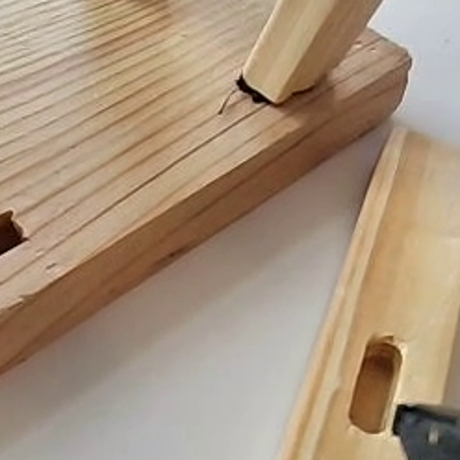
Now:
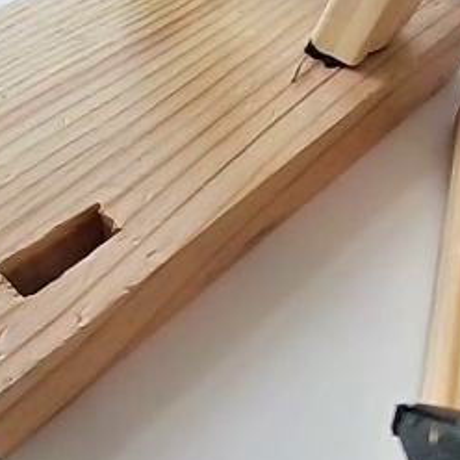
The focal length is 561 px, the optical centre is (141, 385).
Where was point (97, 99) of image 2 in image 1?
[30, 106]
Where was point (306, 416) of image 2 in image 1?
[183, 433]
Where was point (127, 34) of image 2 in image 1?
[71, 45]
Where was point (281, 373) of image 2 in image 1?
[167, 390]
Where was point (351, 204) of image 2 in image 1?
[263, 235]
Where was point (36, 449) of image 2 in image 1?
out of view
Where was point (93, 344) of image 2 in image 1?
out of view
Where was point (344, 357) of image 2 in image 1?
[228, 380]
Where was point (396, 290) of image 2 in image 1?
[288, 321]
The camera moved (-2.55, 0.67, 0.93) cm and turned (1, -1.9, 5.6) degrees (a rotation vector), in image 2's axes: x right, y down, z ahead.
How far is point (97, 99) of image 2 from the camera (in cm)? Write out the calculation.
In image 1: (30, 106)
Lens distortion: small
Without the rotation = (30, 106) rotated by (-1, 1.9, -5.6) degrees = (24, 131)
Parallax in x = 24 - 97 = -73 px
Pixels from centre = 24 - 141 = -117 px
Depth = (focal length * move right - pixels from centre * move ahead) / parallax = (561 * (-2.55) - (-117) * 0.93) / (-73) = (-1430.55 - (-108.81)) / (-73) = -1321.74 / (-73) = 18.1 cm
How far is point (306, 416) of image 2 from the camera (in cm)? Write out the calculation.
In image 1: (183, 433)
Lens distortion: small
Without the rotation = (183, 433) rotated by (-1, 1.9, -5.6) degrees = (207, 438)
Parallax in x = 207 - 306 = -99 px
Pixels from centre = 207 - 141 = 66 px
Depth = (focal length * move right - pixels from centre * move ahead) / parallax = (561 * (-2.55) - 66 * 0.93) / (-99) = (-1430.55 - 61.38) / (-99) = -1491.93 / (-99) = 15.1 cm
